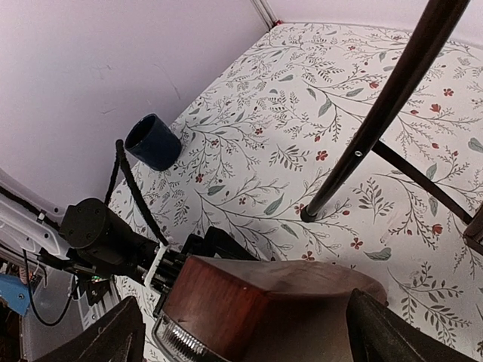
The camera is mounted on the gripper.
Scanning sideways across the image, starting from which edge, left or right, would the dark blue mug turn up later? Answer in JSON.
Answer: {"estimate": "right"}
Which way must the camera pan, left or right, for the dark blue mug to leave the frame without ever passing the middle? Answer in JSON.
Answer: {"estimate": "right"}
